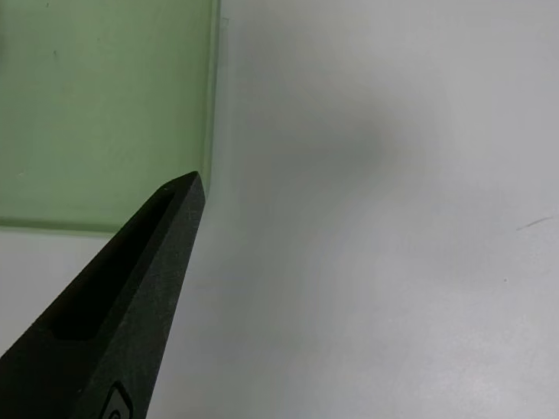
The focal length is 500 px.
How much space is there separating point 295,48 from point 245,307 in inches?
6.46

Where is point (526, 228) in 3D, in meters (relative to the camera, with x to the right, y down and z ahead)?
(0.149, 0.012, 0.281)

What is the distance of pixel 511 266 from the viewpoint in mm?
283

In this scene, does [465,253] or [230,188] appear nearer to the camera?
[465,253]

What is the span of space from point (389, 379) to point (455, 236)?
0.10 meters

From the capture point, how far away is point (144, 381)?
88 millimetres

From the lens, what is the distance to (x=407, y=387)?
29.4cm

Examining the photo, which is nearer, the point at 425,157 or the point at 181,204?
the point at 181,204

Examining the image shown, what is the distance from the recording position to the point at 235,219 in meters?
0.32

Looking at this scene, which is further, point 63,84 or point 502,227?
point 63,84

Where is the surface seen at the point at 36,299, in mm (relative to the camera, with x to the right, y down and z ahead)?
(-154, 58, 342)

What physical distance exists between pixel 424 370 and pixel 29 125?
294 millimetres

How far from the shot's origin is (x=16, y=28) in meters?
0.34

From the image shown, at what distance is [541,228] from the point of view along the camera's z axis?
0.28 meters

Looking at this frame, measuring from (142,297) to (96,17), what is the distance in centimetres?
29.6

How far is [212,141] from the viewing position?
0.32 metres

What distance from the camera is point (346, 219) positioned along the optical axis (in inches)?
11.92

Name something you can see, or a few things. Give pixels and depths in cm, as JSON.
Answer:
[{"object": "bare white table", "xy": [467, 87], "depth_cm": 28.9}]
